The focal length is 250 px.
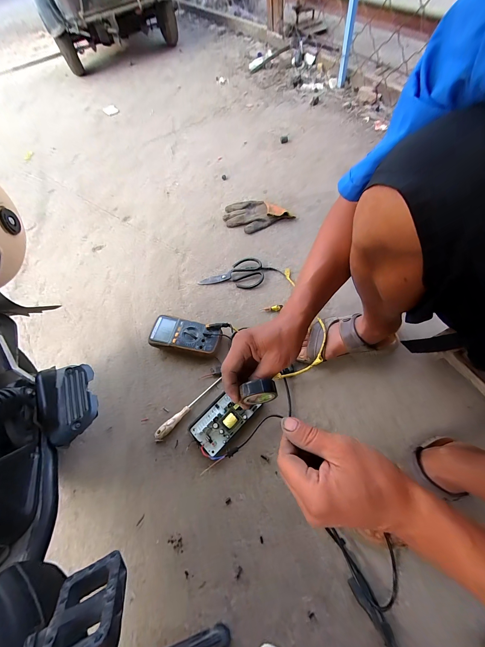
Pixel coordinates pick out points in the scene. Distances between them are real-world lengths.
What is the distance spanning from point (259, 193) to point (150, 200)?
1.498ft

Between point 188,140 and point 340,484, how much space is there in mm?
1452

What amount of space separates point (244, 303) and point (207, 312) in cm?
11.5

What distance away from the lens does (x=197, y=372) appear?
0.665 meters

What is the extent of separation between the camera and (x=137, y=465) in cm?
57.0

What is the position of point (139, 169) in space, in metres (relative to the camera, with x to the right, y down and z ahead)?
(-0.479, -0.714, 1.174)

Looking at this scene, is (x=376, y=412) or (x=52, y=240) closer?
(x=376, y=412)

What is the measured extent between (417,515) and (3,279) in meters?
0.665

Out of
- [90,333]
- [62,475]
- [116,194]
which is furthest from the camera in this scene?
[116,194]

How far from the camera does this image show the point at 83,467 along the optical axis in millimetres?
578

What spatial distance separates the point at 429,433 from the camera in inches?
20.81

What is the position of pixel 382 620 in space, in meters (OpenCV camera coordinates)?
(0.228, 0.481, 0.409)

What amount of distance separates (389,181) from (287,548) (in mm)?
607

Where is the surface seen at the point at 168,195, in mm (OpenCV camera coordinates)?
(-302, -525, 1035)

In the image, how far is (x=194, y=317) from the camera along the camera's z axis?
29.71 inches

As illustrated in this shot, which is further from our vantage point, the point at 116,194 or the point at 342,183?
the point at 116,194

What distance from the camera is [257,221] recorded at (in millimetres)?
889

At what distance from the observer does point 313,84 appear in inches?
46.93

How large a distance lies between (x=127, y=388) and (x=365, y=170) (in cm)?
67.4

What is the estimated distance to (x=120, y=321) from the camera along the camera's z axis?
77.1 centimetres

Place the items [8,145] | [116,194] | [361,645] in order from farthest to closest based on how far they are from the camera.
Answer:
[8,145]
[116,194]
[361,645]

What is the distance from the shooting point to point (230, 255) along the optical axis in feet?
2.809

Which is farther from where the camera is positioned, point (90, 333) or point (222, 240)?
point (222, 240)
